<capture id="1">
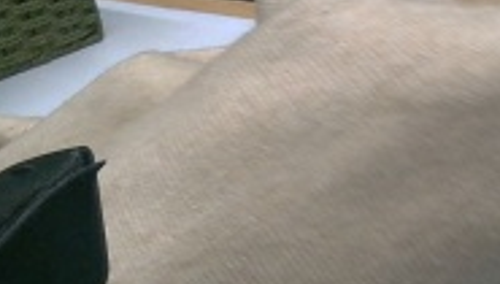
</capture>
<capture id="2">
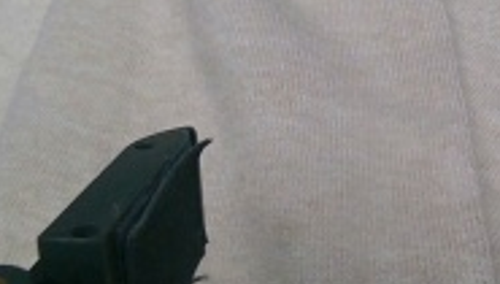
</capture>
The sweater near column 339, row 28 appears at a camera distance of 19.4 centimeters.
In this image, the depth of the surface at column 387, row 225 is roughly 14.0 centimeters.
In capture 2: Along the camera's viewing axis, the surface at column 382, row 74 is 17.6 centimeters out.
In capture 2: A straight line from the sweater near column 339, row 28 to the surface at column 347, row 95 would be 3.2 centimeters long.
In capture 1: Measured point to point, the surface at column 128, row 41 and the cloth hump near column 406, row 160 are 41.0 centimeters apart.
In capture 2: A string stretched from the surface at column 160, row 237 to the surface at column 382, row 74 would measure 11.2 centimeters.
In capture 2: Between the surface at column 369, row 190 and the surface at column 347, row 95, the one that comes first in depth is the surface at column 369, row 190.
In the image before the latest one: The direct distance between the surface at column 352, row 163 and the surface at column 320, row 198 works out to 1.2 centimeters.
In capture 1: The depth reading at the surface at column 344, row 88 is 14.4 centimeters.
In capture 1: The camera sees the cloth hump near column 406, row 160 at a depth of 13.9 centimeters.
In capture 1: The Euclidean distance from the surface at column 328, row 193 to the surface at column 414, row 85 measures 3.4 centimeters.
